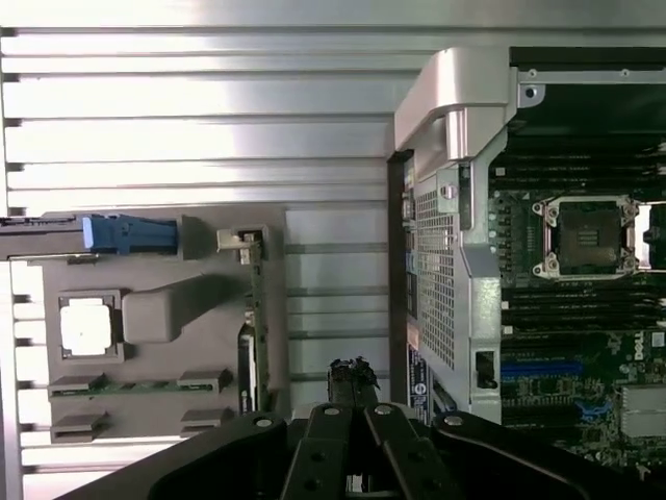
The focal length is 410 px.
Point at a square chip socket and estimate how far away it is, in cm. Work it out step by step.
Pixel: (588, 229)
Endpoints: (543, 238), (634, 238)
Apparent span = 634 - 543 = 91 px
Physical span ≈ 8.3 cm
Depth = focal length * physical span / apparent span = 410 * 8.3 / 91 = 37.4 cm
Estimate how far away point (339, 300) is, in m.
0.381
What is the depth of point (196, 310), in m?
0.295
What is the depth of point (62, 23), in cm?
36.4
